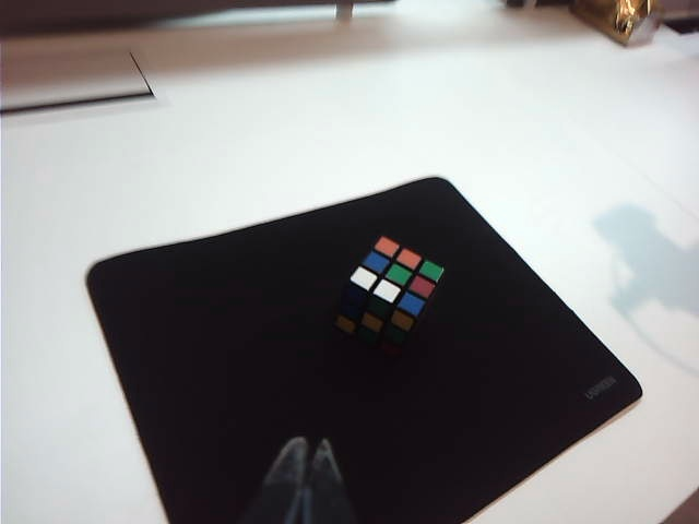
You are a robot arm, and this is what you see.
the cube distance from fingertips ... 26.1 cm
